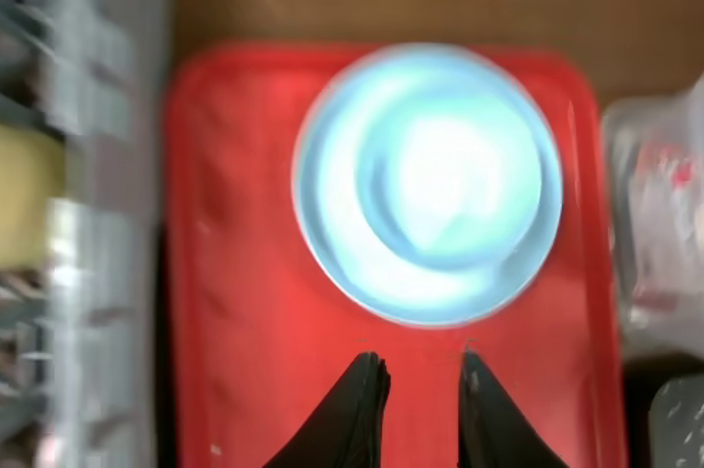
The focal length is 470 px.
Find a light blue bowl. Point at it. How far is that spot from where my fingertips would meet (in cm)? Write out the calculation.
Where the fingertips would meet: at (418, 376), depth ~ 9.5 cm
Light blue bowl: at (427, 210), depth ~ 31.4 cm
Ahead = object depth - fingertip depth = 31.4 - 9.5 = 21.9 cm
Right of the fingertips ~ 0.4 cm
Down from the fingertips ~ -3.4 cm
Straight-line distance = sqrt(ahead**2 + right**2 + down**2) = sqrt(21.9**2 + 0.4**2 + (-3.4)**2) = 22.2 cm
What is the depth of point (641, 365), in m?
0.358
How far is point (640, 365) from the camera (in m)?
0.357
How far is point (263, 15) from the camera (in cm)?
30.7
